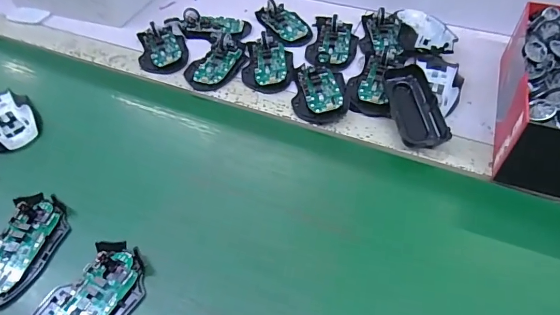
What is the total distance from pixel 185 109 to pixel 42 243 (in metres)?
0.230

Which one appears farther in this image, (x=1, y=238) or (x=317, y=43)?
(x=317, y=43)

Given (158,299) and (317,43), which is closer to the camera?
(158,299)

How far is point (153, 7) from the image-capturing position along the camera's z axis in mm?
686

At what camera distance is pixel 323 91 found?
498mm

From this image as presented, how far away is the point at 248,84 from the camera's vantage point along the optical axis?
537 mm

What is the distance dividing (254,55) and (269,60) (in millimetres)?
30

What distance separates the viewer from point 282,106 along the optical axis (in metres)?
0.508

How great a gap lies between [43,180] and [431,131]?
45.2cm

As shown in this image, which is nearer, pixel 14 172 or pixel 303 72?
pixel 14 172

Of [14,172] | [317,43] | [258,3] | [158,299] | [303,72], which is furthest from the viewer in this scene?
[258,3]

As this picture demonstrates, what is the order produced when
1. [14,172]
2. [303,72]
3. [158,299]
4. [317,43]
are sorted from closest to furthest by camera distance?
[158,299] < [14,172] < [303,72] < [317,43]

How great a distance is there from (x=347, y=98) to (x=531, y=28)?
22.5 cm

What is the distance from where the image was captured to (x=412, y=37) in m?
0.534

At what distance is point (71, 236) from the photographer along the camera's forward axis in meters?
0.399

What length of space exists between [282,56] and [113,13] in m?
0.306

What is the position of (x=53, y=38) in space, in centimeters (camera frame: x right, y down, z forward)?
(-38.0, -19.9, 63.8)

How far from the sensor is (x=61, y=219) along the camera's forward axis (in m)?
0.405

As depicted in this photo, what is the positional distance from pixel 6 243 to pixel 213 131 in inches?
9.70

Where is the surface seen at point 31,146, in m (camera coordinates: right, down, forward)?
(-0.313, -0.014, 0.482)

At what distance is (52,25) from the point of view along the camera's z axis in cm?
66.3

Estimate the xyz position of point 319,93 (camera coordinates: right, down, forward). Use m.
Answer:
(0.052, -0.084, 0.497)

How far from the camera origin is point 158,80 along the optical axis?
0.551 metres
